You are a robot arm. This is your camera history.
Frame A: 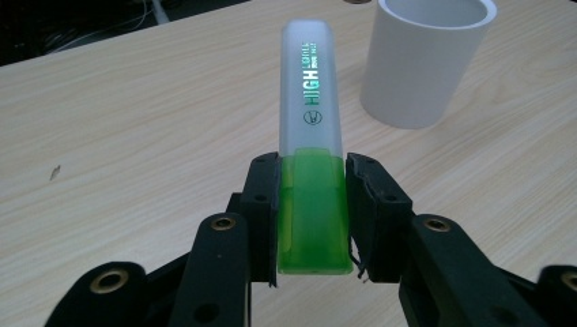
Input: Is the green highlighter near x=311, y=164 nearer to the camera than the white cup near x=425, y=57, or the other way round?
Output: The green highlighter
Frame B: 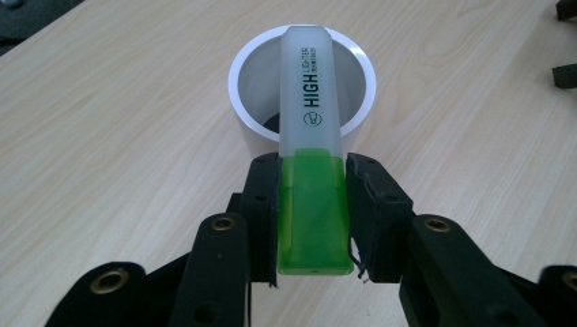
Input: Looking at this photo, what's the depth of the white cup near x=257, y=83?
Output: Approximately 8.0 in
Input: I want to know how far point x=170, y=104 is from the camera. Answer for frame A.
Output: Approximately 12.0 in
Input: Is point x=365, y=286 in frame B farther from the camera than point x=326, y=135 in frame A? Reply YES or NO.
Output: YES
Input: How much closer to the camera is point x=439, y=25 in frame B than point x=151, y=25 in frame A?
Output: 60.3 in
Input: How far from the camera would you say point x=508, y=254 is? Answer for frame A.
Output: Approximately 7.8 in
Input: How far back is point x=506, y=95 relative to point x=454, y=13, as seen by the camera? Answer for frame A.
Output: Approximately 2.1 in
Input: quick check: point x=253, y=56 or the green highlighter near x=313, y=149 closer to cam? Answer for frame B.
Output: The green highlighter near x=313, y=149
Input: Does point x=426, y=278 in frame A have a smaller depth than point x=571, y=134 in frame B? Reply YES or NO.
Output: YES
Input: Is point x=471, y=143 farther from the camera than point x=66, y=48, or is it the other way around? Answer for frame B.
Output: Point x=66, y=48
